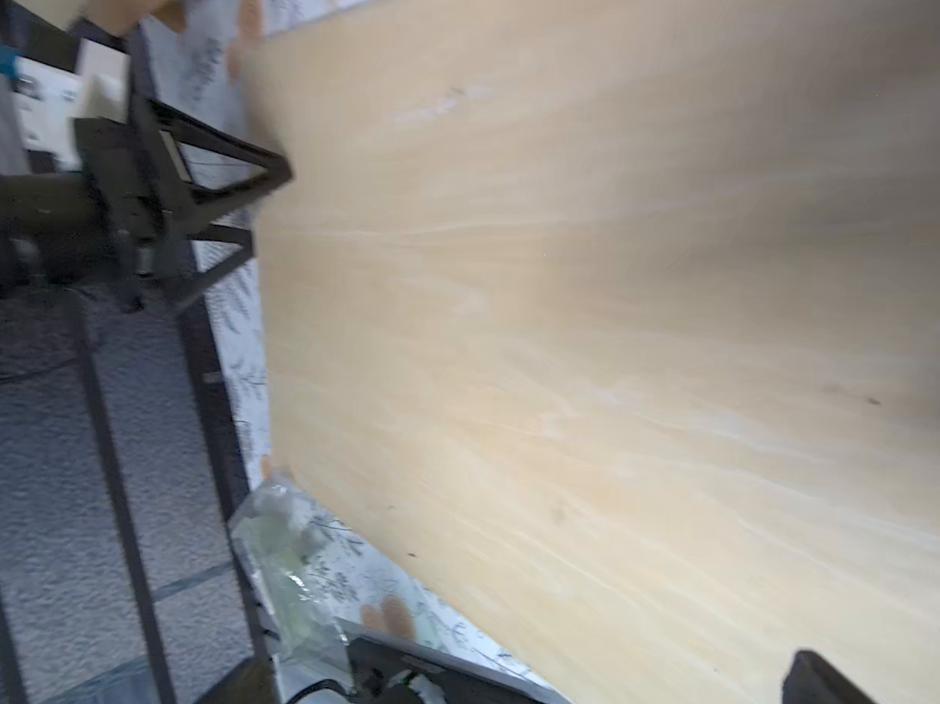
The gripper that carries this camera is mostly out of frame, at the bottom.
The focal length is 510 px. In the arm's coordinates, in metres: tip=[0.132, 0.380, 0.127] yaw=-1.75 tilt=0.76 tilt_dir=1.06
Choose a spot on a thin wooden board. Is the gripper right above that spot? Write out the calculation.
Thin wooden board: pixel (704, 234)
Going straight down, the gripper lands at: (754, 483)
Gap right in the image ~ -0.024 m
Gap up in the image ~ 0.079 m
Image right, in the arm's axes = (cos(yaw), sin(yaw)) = (cos(-1.75), sin(-1.75)) = (-0.178, -0.984)
Image up, in the arm's axes = (-sin(yaw), cos(yaw)) = (0.984, -0.178)
Move = gap right * image right + gap up * image up = -0.024 * (-0.178, -0.984) + 0.079 * (0.984, -0.178) = (0.082, 0.010) m
New position = tip + move = (0.132, 0.380) + (0.082, 0.010) = (0.214, 0.390) m
Distance to move = sqrt(0.082**2 + 0.010**2) = 0.083 m
Lined up (within 0.02 m)? 0.083 >= 0.02, so no
